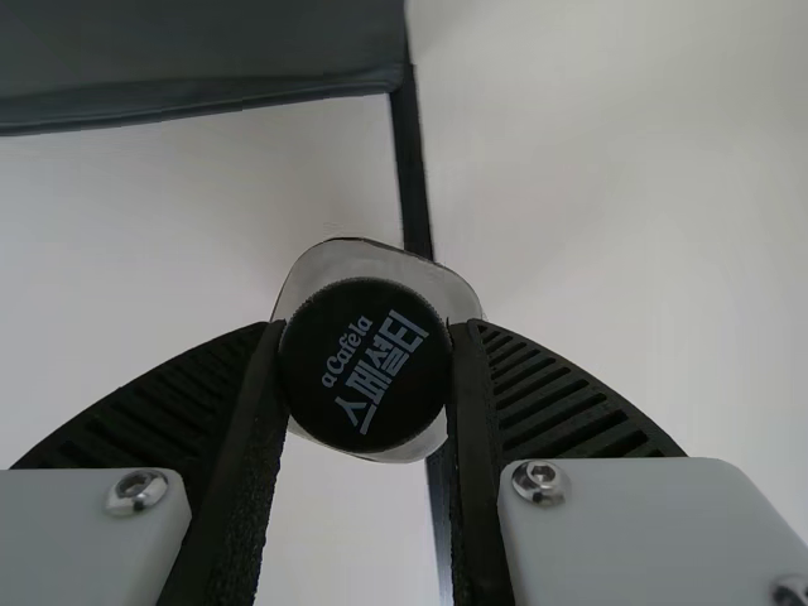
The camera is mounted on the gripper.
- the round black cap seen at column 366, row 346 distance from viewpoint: 10.4cm
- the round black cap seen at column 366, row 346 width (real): 3.6cm
